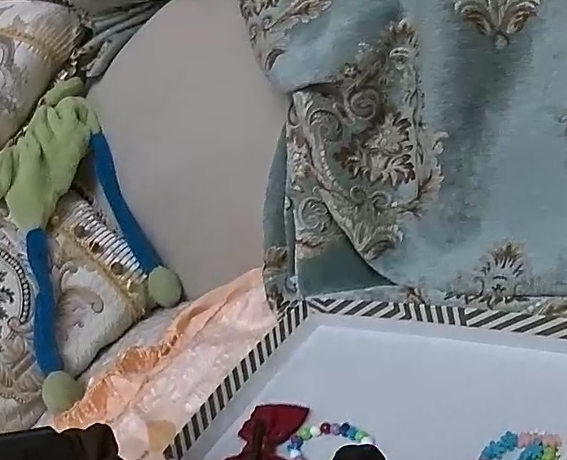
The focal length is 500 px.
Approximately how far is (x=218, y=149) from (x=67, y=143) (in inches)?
14.52

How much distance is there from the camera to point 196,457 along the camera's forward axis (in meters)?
0.404

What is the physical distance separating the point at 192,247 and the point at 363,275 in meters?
0.404

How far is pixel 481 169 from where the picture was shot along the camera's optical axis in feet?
1.437

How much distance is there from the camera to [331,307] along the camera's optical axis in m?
0.506

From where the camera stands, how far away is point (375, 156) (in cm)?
52.8

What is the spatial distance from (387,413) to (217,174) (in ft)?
1.589

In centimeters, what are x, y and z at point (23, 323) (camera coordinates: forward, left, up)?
(75.3, 44.0, -12.1)

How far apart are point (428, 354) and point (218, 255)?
0.481m

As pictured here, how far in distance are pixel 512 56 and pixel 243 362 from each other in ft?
1.242

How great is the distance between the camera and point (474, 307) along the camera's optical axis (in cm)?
42.0

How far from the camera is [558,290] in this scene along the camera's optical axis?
0.381 m

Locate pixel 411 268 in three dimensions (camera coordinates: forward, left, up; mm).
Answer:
(510, -132, -39)

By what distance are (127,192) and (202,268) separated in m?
0.224

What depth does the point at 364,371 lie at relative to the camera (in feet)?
1.415

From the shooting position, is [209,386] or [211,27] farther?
[211,27]

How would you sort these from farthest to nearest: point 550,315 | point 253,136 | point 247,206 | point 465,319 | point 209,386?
point 247,206, point 253,136, point 209,386, point 465,319, point 550,315

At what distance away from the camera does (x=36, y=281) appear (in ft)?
2.613

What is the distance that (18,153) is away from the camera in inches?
35.01

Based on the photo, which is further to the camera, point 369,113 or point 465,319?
point 369,113

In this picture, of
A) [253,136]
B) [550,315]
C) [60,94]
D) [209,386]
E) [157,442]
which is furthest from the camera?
[60,94]

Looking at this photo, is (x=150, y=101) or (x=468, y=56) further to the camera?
(x=150, y=101)

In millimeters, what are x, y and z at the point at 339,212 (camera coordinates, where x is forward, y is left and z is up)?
(523, -57, 18)
